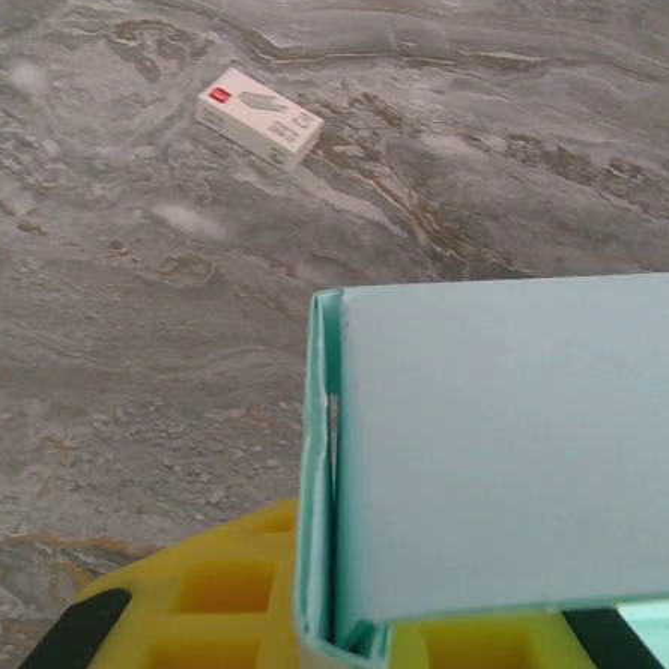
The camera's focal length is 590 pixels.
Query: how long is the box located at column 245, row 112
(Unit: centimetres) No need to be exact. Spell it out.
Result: six centimetres
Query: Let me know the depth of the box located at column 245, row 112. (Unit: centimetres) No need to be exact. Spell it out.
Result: twenty-eight centimetres
